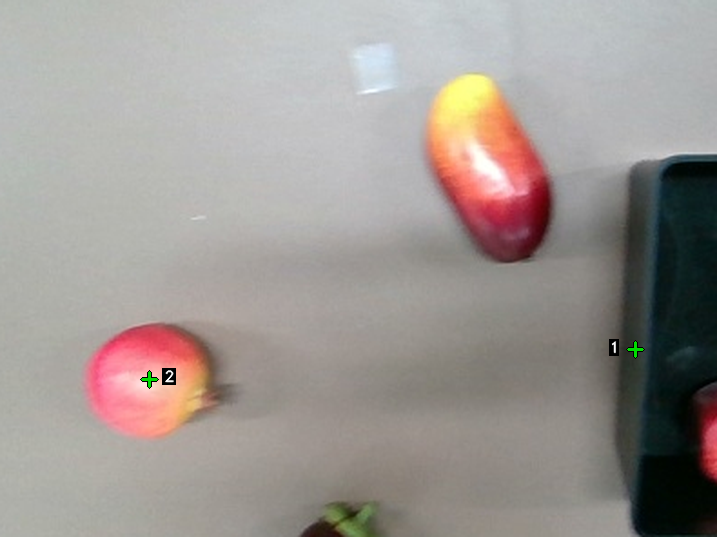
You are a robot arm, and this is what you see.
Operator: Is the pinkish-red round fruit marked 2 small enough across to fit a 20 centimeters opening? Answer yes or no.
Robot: yes
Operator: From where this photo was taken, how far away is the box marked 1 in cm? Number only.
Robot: 45.4
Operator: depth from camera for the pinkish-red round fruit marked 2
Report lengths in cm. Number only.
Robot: 47.2
